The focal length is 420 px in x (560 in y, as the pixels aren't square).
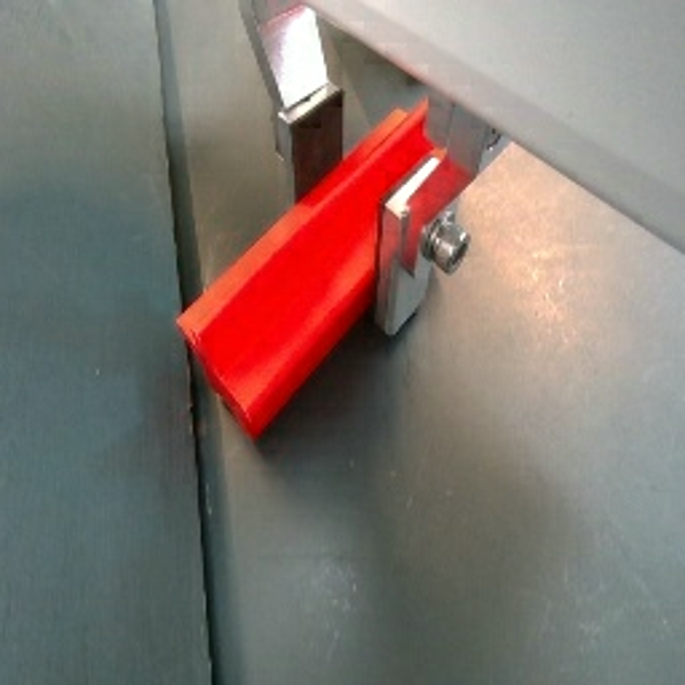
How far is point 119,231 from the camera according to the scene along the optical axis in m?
0.141

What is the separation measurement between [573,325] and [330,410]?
8.5 centimetres

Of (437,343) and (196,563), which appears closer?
(196,563)

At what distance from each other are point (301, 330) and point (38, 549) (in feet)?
0.249

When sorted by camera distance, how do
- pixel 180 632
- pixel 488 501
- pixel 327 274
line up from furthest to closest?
pixel 327 274 > pixel 488 501 > pixel 180 632

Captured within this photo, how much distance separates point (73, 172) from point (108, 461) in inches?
3.21

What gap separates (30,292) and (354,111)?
148mm

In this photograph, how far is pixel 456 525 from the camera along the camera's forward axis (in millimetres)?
116

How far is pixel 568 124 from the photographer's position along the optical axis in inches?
2.40

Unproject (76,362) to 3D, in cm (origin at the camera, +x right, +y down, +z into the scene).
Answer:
(-6.8, 0.4, 10.9)

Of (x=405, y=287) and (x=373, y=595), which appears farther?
(x=405, y=287)

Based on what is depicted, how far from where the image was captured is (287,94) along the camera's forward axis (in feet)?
0.443

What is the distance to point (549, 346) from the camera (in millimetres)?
138

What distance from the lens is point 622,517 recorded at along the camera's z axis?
11.3cm

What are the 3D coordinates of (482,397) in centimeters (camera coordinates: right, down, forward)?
(4.7, 1.3, 13.2)

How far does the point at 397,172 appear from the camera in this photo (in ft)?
0.510

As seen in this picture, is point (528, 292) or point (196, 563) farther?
point (528, 292)

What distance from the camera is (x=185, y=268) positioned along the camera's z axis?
6.53 inches

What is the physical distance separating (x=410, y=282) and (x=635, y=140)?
0.081 metres

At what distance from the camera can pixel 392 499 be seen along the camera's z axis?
12.0cm

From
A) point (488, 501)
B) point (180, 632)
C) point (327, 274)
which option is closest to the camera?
point (180, 632)

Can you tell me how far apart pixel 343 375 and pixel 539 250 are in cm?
8.3

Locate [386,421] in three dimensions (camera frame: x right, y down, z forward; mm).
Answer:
(16, 19, 131)
